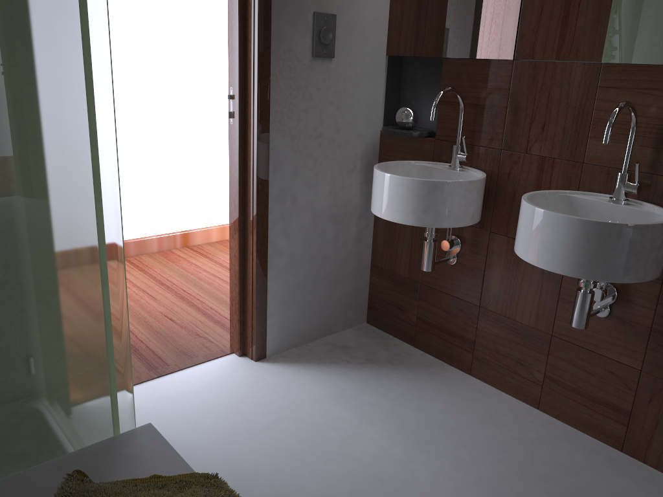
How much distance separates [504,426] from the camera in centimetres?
210

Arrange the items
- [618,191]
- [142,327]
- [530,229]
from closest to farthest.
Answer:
[530,229] → [618,191] → [142,327]

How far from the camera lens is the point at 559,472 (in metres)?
1.87

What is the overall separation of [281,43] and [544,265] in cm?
123

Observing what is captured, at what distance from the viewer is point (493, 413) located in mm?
2167

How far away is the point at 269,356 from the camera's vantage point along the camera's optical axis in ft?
8.20

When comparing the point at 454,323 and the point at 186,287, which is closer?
the point at 454,323

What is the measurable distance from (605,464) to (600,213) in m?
0.84

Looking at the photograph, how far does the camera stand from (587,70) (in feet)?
6.07

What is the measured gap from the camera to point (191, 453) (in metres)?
1.87

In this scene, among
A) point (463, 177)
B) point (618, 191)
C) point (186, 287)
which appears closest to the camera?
point (618, 191)

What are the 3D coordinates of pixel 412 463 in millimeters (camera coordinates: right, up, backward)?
(265, -701, -1876)

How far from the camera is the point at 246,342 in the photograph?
247cm

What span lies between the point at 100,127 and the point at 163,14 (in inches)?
105

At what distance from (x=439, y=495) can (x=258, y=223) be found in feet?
3.85

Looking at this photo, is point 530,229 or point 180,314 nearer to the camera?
point 530,229

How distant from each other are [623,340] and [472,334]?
0.61 m

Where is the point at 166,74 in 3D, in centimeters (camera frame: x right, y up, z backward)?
(-100, 106, -349)

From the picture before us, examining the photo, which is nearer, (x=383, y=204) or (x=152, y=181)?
(x=383, y=204)

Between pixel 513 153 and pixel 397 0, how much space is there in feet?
2.75

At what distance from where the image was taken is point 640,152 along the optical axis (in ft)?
5.81

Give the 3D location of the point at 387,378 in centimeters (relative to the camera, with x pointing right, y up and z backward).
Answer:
(23, -54, -237)

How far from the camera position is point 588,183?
1.91m
